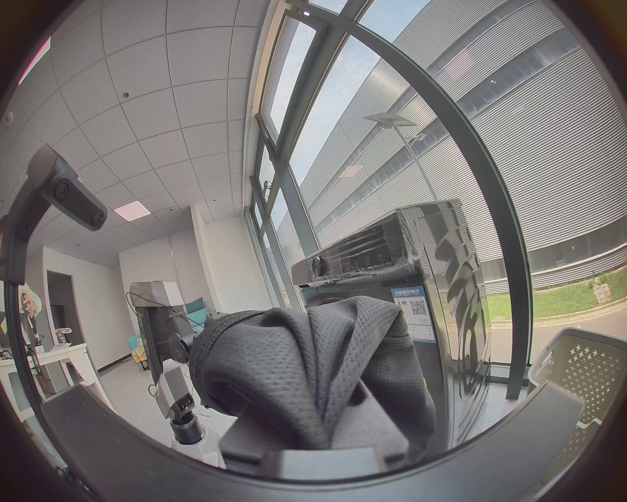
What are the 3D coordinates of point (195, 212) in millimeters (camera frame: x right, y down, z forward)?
(-2807, -937, 3476)

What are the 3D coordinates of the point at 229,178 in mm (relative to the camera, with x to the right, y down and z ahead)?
(-1744, -1517, 3123)

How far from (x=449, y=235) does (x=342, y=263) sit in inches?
10.06

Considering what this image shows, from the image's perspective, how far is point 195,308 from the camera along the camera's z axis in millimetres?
3840

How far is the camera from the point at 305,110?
117.0cm

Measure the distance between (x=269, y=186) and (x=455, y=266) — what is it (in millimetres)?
2696

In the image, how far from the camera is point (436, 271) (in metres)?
0.251

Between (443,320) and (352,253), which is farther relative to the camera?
(352,253)

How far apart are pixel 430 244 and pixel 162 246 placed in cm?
576.9

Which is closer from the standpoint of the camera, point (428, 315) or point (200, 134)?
point (428, 315)

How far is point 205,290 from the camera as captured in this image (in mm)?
4046

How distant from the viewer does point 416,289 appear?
0.248 meters

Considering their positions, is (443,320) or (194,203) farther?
(194,203)

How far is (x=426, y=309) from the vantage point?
23.6 cm

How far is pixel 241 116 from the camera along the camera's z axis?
1.864 m

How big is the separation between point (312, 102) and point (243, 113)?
138.3cm

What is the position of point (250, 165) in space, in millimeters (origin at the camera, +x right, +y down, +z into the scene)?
(-1224, -1682, 2972)

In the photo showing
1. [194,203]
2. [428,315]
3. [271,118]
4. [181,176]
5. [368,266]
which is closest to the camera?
[428,315]

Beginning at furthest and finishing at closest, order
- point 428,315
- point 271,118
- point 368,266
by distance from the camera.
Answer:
1. point 271,118
2. point 368,266
3. point 428,315

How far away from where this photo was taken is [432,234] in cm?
27.2

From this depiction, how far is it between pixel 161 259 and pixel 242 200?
289.7 cm

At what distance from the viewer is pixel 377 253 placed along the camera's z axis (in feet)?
0.972

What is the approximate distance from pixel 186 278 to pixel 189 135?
3.664 meters
